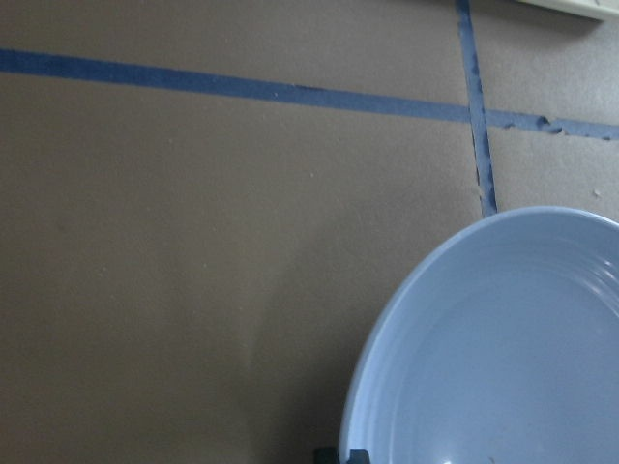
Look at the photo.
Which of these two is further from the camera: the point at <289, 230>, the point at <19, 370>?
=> The point at <289, 230>
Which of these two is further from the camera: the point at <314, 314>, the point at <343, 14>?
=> The point at <343, 14>
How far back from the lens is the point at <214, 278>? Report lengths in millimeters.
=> 184 mm
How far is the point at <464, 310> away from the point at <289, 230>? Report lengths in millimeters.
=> 87 mm
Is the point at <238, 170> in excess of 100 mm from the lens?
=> Yes
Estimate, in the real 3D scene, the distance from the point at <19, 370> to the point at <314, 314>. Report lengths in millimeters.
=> 111 mm
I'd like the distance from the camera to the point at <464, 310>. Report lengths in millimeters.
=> 203 mm
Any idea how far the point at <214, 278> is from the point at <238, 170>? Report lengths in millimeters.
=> 48 mm
